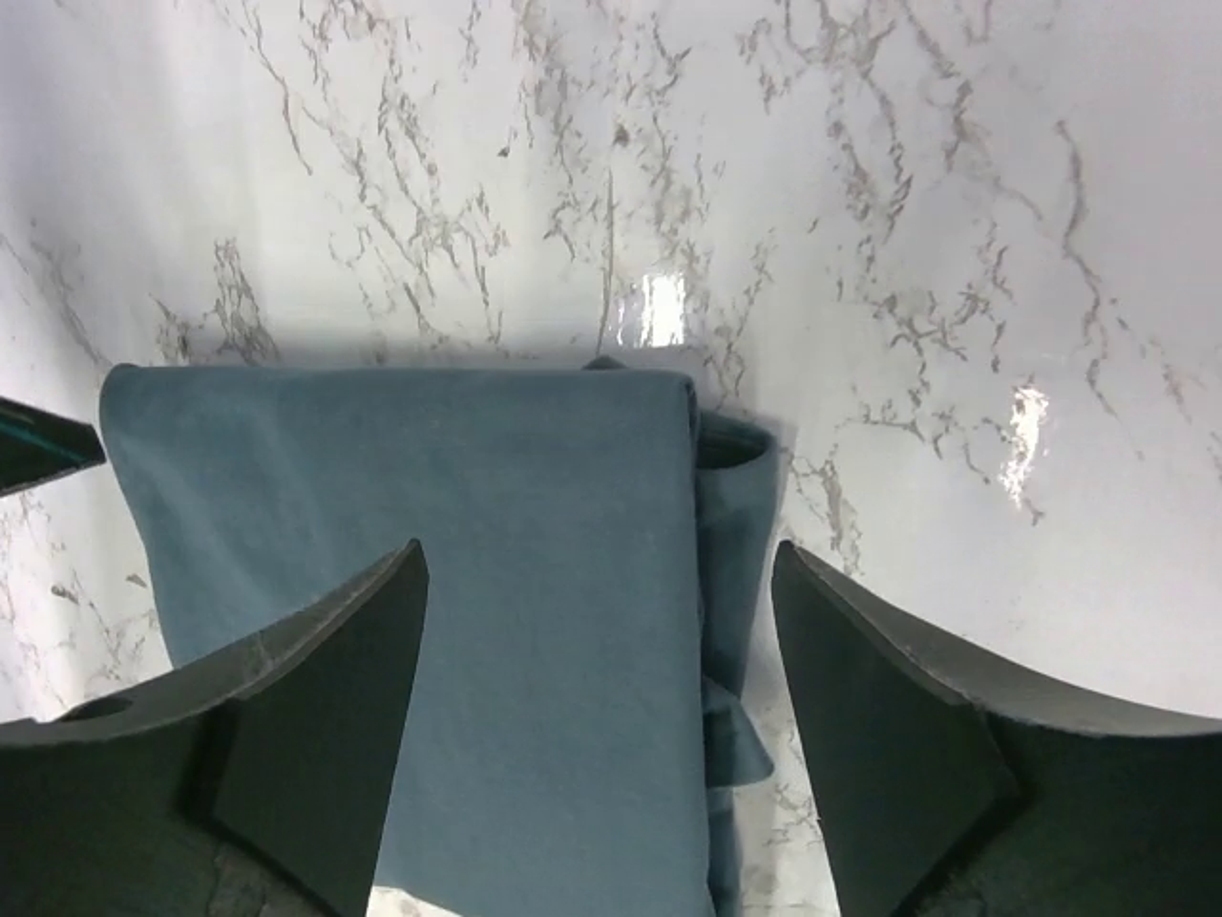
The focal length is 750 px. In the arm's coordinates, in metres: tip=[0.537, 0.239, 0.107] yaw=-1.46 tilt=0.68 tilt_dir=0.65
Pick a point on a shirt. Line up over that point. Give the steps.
Shirt: pixel (461, 554)
Spot straight below the gripper: (682, 480)
Offset right in the image: about -0.073 m
Offset up in the image: about -0.035 m
Image right, in the arm's axes = (cos(yaw), sin(yaw)) = (cos(-1.46), sin(-1.46)) = (0.111, -0.994)
Image up, in the arm's axes = (-sin(yaw), cos(yaw)) = (0.994, 0.111)
Move = offset right * image right + offset up * image up = -0.073 * (0.111, -0.994) + (-0.035) * (0.994, 0.111) = (-0.043, 0.069) m
Goal = tip + move = (0.537, 0.239) + (-0.043, 0.069) = (0.494, 0.308) m
Length of the move = sqrt((-0.043)^2 + 0.069^2) = 0.081 m
Already lined up (within 0.02 m)? 0.081 >= 0.02, so no
